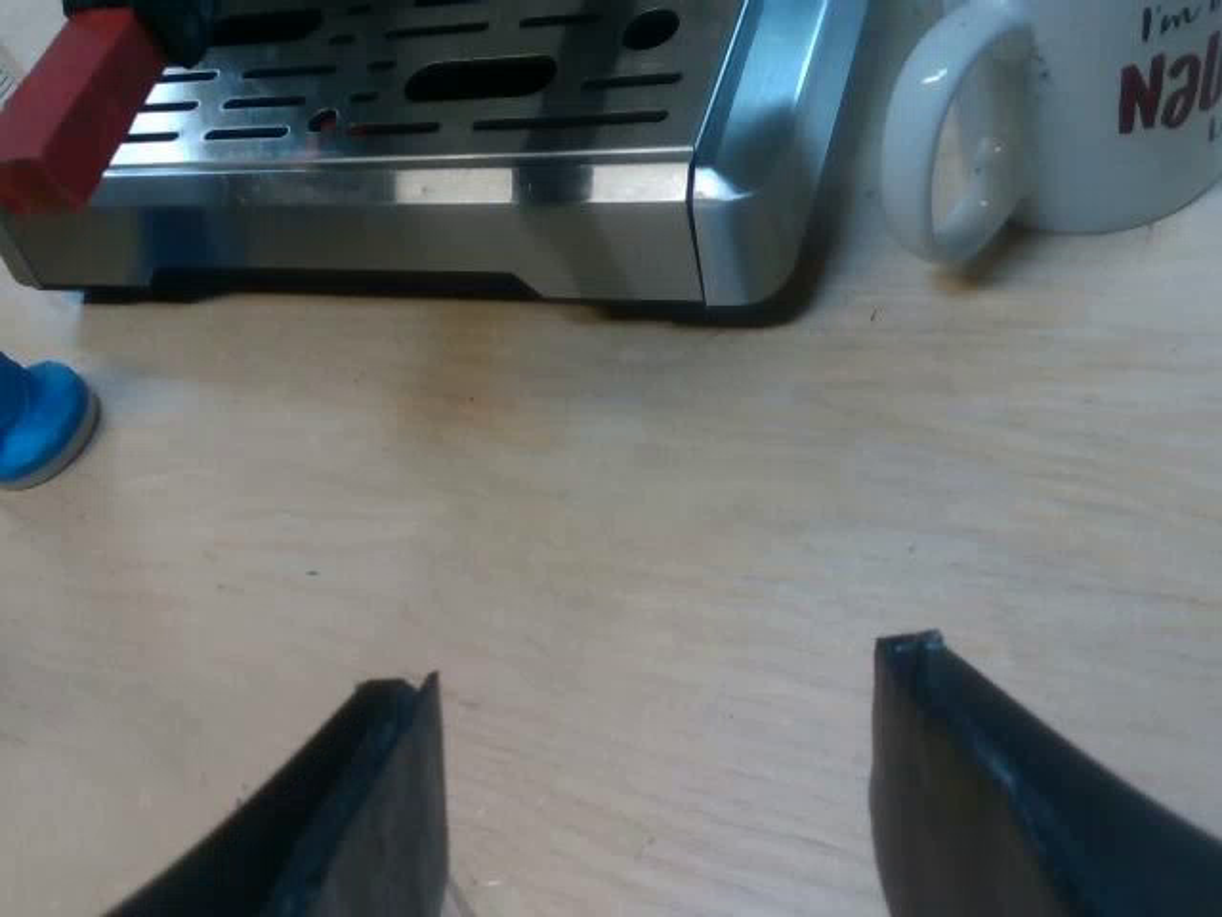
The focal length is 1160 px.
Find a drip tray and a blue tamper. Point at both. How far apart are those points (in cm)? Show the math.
Drip tray: pixel (608, 151), depth ~ 34.7 cm
Blue tamper: pixel (48, 405), depth ~ 42.9 cm
Gap in the image plane ~ 21.7 cm
Depth gap = 42.9 - 34.7 = 8.2 cm
Total distance = sqrt(gap in the image plane**2 + depth gap**2) = sqrt(21.7**2 + 8.2**2) = 23.2 cm
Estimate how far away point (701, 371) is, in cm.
36.7
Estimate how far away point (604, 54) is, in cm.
37.3
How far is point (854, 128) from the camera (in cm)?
40.3
